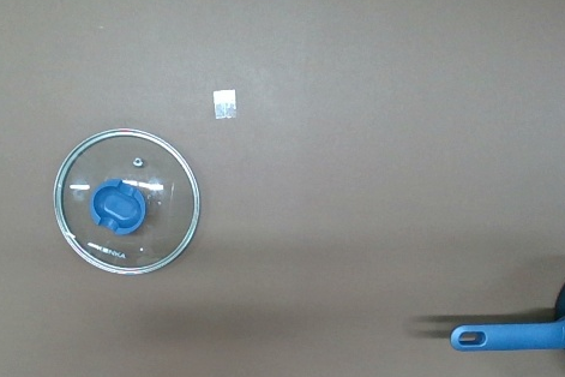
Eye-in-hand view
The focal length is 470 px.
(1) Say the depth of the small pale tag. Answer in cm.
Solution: 53 cm
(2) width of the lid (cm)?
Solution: 17 cm
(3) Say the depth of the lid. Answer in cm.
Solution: 50 cm
